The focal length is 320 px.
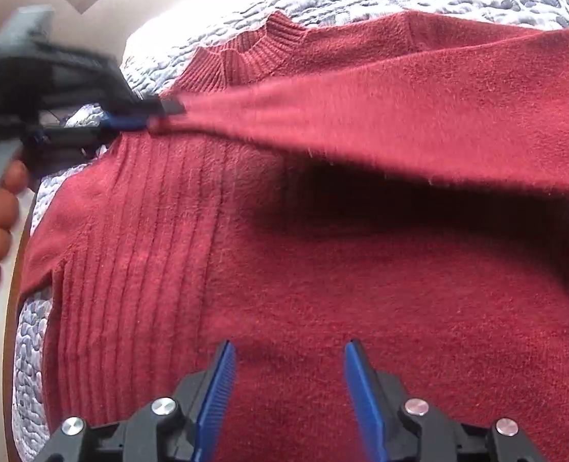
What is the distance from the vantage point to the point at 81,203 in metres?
0.34

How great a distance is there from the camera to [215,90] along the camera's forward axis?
0.31 meters

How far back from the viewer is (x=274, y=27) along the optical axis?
28.2cm

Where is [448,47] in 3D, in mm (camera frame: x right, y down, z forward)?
(128, -153, 195)

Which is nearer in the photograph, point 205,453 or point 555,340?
point 205,453

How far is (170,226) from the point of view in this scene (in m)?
0.25

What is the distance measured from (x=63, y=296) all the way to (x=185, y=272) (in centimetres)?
17.6

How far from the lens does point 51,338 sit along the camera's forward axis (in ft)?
0.84

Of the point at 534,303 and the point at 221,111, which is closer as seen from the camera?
the point at 534,303

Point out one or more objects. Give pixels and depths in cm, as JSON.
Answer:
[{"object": "red sweater", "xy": [340, 295], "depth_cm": 16.9}]

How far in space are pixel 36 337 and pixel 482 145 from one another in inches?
17.93

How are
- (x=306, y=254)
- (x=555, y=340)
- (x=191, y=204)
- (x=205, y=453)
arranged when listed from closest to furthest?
(x=205, y=453) < (x=555, y=340) < (x=306, y=254) < (x=191, y=204)

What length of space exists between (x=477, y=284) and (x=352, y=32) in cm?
23.6

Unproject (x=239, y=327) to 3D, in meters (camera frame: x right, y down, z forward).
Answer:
(-0.028, 0.060, 0.187)

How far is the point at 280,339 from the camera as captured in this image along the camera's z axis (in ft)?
0.57

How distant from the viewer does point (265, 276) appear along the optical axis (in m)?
0.19

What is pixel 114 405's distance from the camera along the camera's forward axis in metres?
0.20

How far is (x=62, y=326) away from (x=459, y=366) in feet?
1.15
